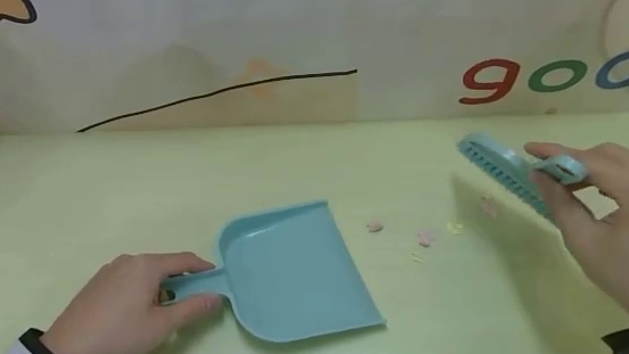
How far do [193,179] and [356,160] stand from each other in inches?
7.16

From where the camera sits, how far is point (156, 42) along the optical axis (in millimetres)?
564

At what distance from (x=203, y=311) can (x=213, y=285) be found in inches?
1.41

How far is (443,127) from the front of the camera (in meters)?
0.678

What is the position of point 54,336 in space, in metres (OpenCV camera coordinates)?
(-0.195, 0.132, 0.436)

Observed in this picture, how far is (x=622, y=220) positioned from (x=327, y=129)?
0.353 meters

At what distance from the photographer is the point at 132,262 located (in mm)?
486

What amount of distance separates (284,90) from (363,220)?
17.4 centimetres

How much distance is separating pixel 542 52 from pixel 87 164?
0.511 metres

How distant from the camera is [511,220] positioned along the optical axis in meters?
0.603

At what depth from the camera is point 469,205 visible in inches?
24.29

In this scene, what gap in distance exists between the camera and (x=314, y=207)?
61.1cm

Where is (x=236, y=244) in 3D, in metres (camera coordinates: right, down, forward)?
(-0.075, 0.069, 0.560)

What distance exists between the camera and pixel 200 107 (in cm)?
65.1

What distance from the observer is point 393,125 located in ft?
2.225

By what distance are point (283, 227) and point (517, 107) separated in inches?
12.54

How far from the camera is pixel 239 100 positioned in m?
0.644

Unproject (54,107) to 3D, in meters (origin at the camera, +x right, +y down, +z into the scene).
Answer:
(-0.298, -0.086, 0.631)
